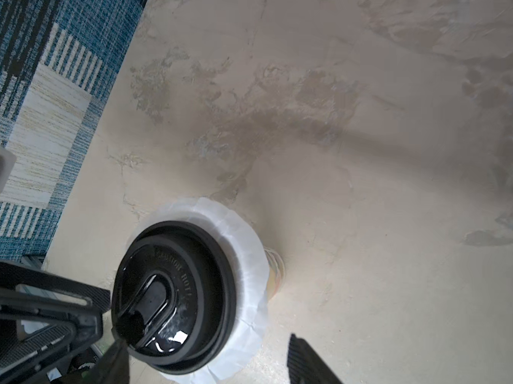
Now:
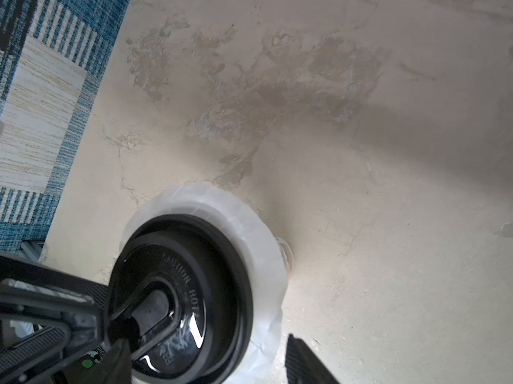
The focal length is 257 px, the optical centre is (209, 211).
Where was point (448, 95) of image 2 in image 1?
[415, 123]
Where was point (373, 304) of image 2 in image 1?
[357, 309]
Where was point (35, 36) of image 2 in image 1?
[45, 64]
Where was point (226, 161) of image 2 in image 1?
[222, 179]
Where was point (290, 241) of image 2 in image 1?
[281, 251]
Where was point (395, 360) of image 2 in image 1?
[379, 360]
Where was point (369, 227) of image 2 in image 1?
[352, 238]
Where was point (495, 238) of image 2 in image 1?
[460, 246]
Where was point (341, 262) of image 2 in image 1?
[328, 270]
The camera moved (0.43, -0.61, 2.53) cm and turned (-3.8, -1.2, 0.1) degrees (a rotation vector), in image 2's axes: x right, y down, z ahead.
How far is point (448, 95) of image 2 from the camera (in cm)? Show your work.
In image 1: (415, 123)
Lens distortion: small, but non-square pixels can throw off triangulation
Depth ≈ 23.1 cm
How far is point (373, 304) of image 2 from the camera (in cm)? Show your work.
In image 1: (357, 309)
Lens distortion: small, but non-square pixels can throw off triangulation
Depth ≈ 24.5 cm
